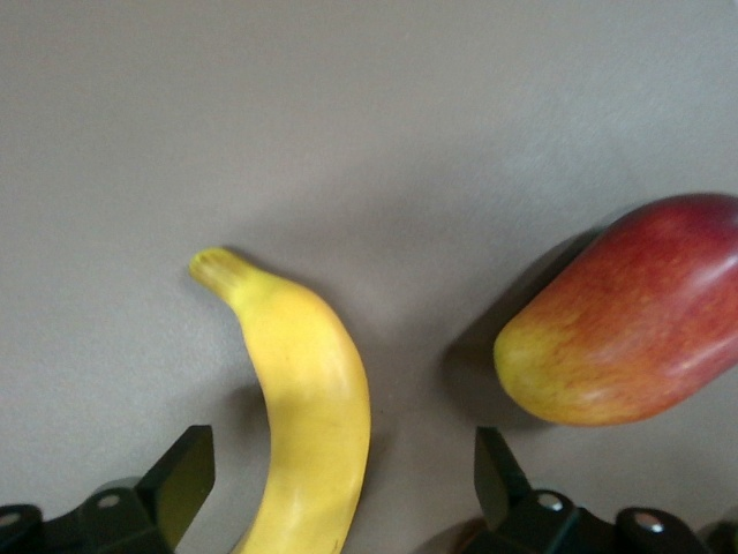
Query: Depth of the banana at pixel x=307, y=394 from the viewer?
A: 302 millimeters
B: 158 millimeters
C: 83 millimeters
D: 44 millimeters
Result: B
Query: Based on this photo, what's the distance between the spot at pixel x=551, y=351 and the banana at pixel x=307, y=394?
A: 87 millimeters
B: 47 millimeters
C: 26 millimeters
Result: A
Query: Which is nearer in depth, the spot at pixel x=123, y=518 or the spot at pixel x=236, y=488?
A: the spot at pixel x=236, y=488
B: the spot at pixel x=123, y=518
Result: B
